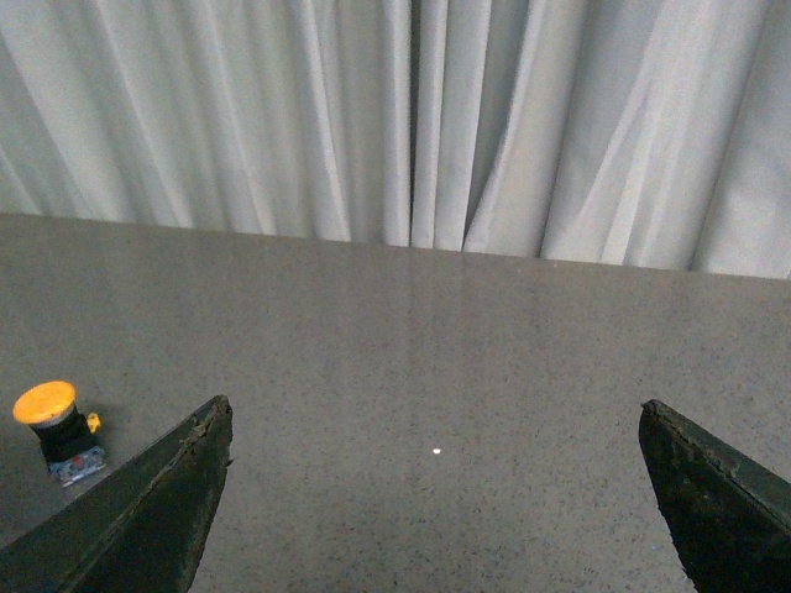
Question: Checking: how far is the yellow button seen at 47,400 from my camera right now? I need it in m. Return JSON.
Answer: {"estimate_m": 0.339}

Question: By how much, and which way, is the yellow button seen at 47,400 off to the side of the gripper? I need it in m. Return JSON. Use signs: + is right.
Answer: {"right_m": -0.251}

